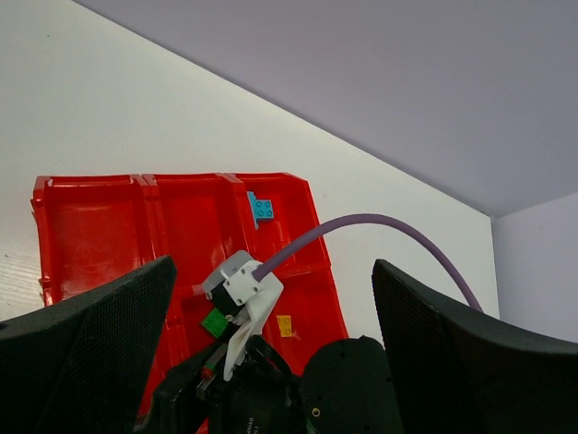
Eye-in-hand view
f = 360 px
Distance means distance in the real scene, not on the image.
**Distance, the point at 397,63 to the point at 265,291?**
My estimate is 487 millimeters.

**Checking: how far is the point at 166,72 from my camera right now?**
600 millimeters from the camera.

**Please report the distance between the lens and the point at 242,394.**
Maybe 247 millimeters.

